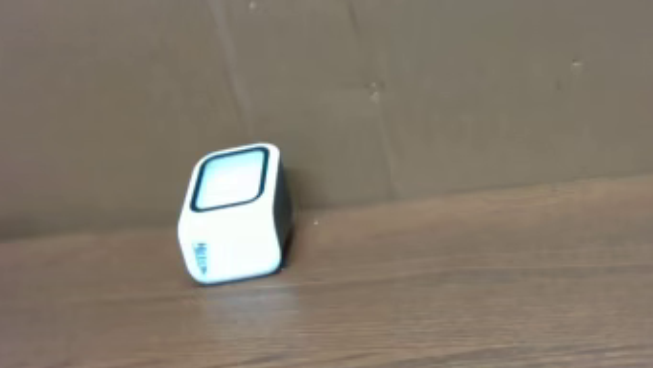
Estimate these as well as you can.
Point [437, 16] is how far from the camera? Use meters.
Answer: Around 0.572 meters
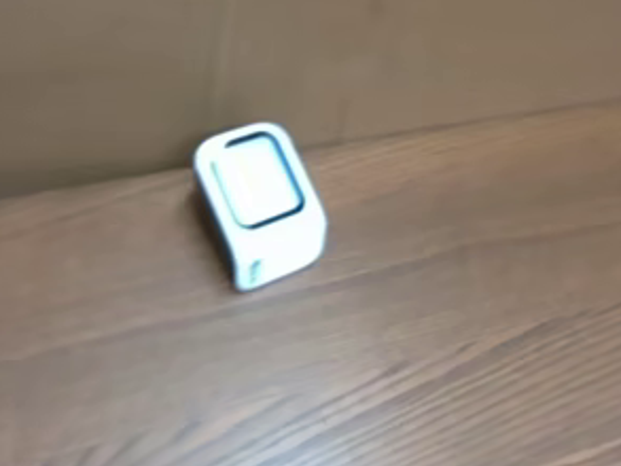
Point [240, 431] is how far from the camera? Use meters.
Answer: Around 0.563 meters
